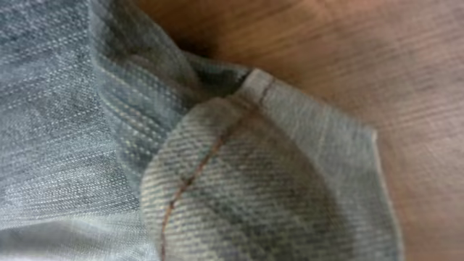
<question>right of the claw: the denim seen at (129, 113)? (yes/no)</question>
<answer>no</answer>
